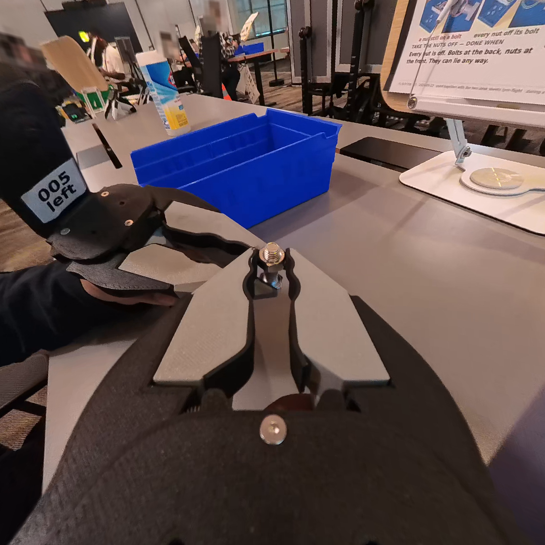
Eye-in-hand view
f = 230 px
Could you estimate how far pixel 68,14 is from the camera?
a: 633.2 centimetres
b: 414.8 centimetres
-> b
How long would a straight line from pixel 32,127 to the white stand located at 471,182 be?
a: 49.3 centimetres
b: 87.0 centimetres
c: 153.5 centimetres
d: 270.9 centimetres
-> a
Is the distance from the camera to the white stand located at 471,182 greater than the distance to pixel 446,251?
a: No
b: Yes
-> b
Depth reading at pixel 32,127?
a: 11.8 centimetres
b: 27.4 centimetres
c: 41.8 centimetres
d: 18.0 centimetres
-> a
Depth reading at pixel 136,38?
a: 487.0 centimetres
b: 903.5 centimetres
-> a
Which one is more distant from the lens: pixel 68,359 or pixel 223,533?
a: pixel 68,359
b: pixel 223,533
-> a
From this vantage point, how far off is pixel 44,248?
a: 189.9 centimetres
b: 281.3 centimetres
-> a
